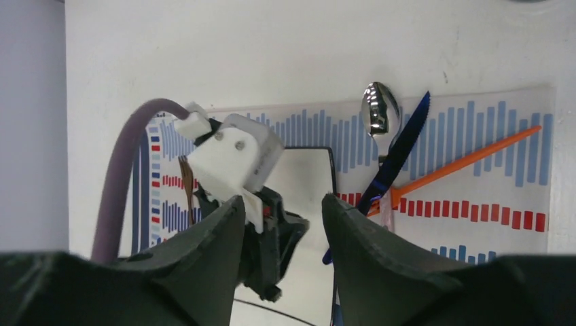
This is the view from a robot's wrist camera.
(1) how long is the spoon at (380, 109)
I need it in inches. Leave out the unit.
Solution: 2.7
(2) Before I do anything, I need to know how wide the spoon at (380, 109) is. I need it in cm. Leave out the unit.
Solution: 3.8
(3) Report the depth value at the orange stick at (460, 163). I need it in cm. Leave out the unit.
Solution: 27.9
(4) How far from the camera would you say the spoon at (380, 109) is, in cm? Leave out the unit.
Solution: 30.9
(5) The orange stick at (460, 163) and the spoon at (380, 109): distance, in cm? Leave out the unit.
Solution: 9.5
